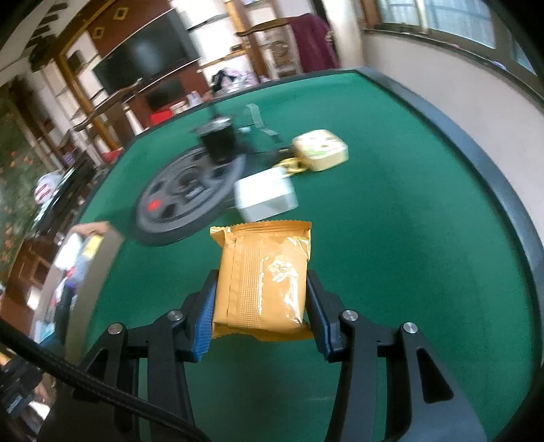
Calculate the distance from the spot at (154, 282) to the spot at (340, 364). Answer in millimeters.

196

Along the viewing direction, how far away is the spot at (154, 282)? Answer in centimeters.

20.4

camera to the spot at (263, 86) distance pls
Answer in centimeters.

51.8

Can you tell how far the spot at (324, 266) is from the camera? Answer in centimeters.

15.9

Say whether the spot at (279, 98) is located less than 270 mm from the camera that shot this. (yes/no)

no

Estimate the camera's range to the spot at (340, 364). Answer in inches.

4.3

